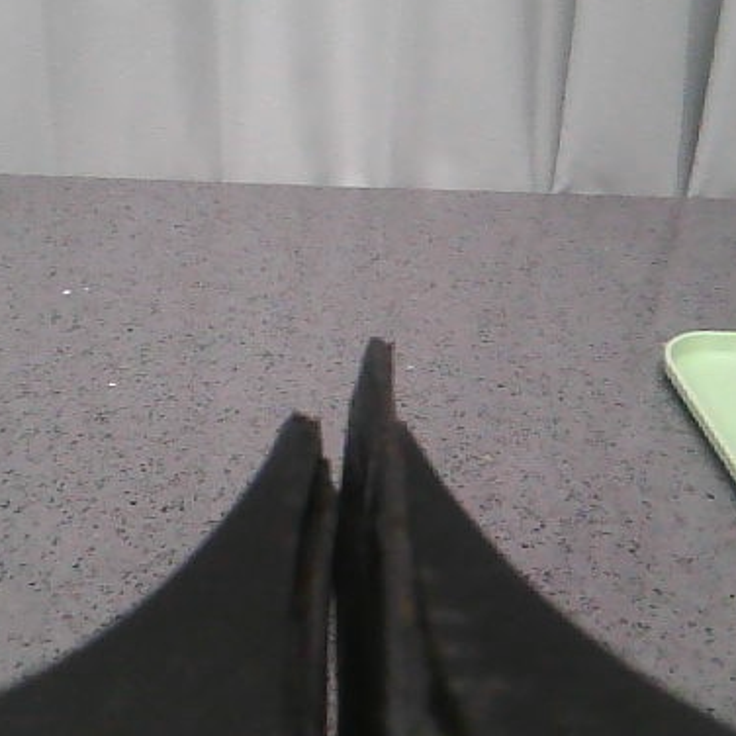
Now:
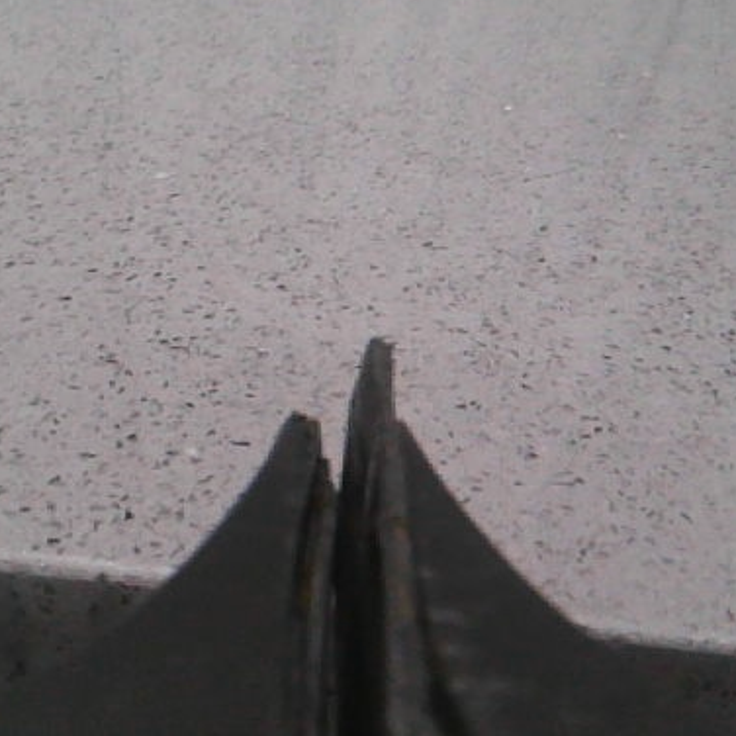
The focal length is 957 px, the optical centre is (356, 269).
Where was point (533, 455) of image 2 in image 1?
out of view
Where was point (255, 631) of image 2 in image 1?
on the gripper
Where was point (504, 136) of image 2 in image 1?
hidden
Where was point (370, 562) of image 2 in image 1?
on the gripper
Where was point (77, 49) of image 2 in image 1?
out of view
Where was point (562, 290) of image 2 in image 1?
out of view
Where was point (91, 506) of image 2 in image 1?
out of view
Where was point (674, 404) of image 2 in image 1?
out of view
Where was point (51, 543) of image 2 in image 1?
out of view
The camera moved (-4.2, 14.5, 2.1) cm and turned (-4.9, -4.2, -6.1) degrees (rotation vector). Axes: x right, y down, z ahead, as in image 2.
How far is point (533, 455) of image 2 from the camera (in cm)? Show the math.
Same point in image 1: out of view, so can't triangulate
Depth by eye ≈ 20.8 cm
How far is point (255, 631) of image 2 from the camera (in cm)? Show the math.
Same point in image 1: it moves with the camera, so can't triangulate
Depth by eye ≈ 7.0 cm
